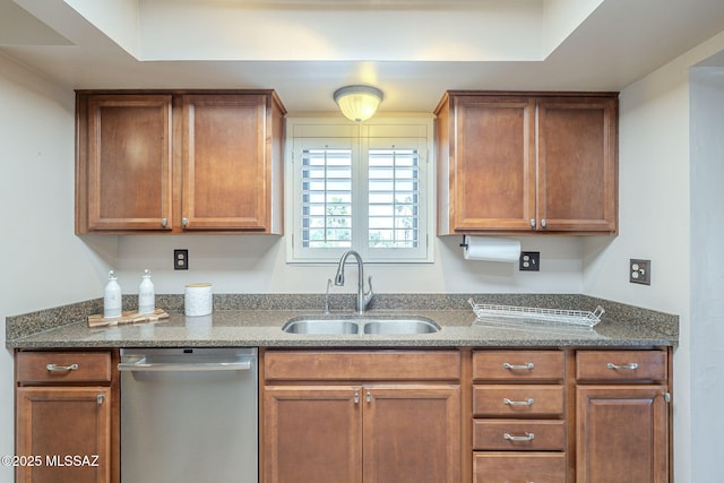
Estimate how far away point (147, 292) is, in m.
1.886
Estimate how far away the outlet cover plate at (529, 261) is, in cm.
209.6
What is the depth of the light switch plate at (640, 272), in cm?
165.2
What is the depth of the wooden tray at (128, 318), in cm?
177.6
